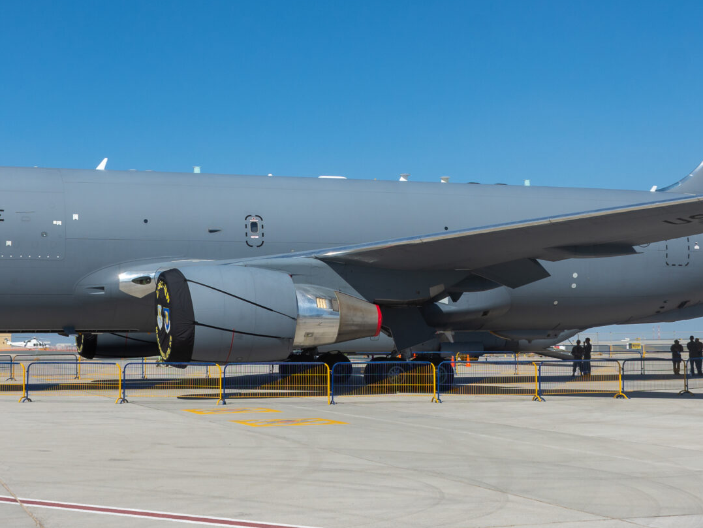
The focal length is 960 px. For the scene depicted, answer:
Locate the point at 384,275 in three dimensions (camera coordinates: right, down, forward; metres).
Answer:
(0.66, 0.22, 19.33)

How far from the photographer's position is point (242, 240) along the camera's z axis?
20229mm

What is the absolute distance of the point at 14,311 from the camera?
18.9m

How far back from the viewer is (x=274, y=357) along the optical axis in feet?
56.6

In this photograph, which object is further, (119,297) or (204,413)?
(119,297)

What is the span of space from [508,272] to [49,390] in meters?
10.2

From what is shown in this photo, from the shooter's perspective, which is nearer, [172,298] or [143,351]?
[172,298]

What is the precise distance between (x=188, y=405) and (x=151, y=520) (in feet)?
32.9

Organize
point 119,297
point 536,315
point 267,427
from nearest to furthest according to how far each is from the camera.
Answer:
point 267,427 < point 119,297 < point 536,315

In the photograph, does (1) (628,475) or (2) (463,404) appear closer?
(1) (628,475)

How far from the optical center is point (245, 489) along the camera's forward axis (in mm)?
8028

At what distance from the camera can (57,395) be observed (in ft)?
64.1

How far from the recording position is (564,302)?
23079 mm

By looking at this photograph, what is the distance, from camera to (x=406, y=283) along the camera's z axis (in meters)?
19.4

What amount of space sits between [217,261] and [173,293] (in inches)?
116

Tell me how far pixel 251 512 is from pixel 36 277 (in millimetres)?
12795

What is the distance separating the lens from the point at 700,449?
10762 mm

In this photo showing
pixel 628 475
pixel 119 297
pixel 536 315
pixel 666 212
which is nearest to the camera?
pixel 628 475

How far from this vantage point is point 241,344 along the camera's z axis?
54.8 ft

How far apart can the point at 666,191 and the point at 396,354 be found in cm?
873

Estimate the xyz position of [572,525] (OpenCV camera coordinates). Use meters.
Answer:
(1.50, 1.76, 6.62)

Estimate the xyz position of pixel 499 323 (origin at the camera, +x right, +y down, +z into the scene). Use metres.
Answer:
(3.47, 1.38, 22.66)

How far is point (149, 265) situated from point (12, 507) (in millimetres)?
12354
